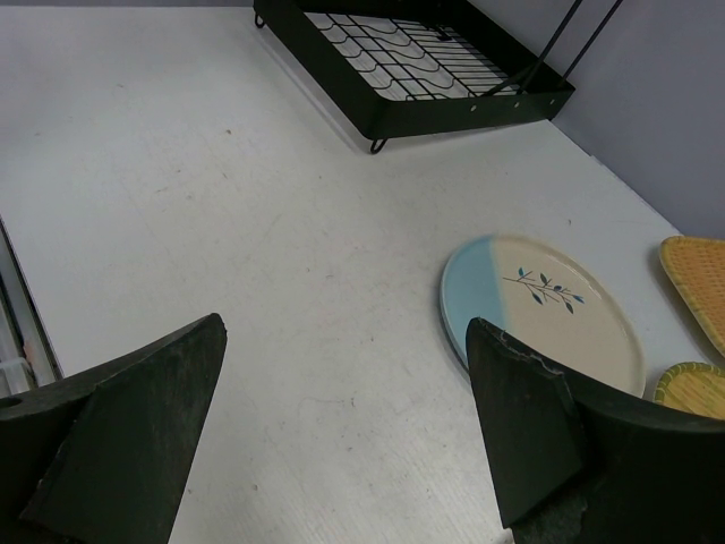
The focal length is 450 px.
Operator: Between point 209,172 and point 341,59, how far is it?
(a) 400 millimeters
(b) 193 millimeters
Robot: (b)
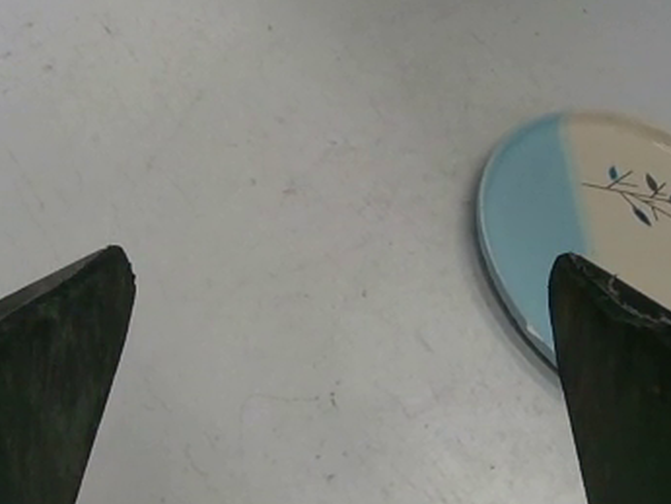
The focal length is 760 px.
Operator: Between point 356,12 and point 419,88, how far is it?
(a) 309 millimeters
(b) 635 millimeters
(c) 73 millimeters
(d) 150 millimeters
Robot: (c)
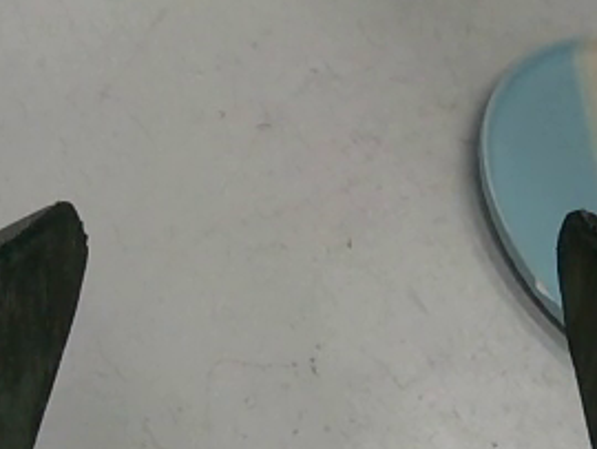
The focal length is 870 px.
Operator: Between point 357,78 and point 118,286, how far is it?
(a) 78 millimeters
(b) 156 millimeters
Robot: (b)
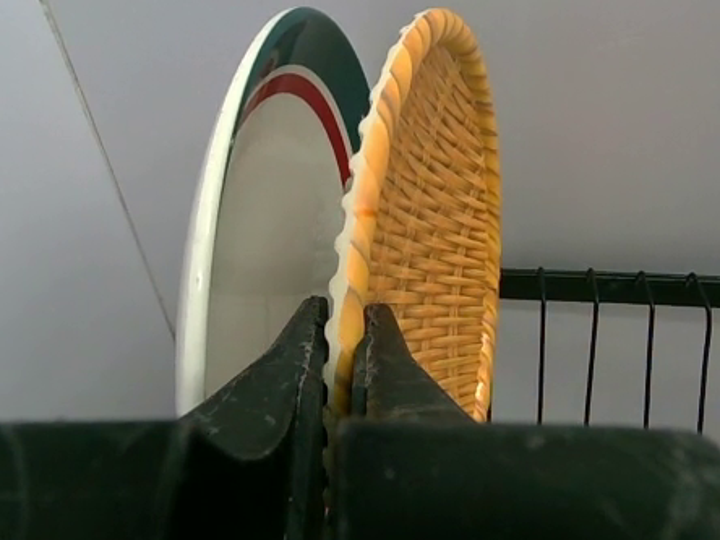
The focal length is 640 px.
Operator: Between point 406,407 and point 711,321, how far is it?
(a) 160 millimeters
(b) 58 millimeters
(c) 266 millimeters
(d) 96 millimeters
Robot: (c)
